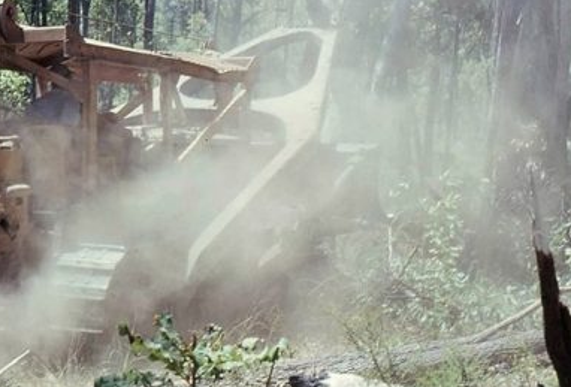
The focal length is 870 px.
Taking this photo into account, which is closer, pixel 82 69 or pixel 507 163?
pixel 82 69

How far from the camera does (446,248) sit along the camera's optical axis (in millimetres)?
7560

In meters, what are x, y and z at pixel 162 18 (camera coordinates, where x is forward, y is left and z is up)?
(46.57, 6.64, 9.41)

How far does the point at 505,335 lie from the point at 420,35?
77.1 feet

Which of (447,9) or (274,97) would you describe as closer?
(274,97)

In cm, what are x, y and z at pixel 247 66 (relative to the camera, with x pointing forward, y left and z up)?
(836, 37, 122)

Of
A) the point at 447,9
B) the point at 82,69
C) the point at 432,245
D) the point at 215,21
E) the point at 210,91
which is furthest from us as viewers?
the point at 215,21

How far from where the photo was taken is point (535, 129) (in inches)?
387

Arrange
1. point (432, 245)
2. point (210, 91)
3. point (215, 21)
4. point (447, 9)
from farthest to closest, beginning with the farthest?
point (215, 21) → point (447, 9) → point (210, 91) → point (432, 245)

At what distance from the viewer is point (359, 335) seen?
5.99m

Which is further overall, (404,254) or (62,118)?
(404,254)

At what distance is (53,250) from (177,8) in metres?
39.0

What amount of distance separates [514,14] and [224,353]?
7.68 metres

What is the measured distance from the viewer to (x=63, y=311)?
5.86 meters

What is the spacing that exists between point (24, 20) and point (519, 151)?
15037mm

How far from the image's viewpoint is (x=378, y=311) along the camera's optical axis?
7006 mm

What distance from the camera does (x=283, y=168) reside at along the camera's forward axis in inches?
303

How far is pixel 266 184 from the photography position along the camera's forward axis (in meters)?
7.42

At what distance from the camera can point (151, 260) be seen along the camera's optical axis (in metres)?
6.33

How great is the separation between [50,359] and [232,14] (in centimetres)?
4046

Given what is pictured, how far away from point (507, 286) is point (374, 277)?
1.24 m

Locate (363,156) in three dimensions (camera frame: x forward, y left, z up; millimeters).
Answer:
(8824, -791, 378)

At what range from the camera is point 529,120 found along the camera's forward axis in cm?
990
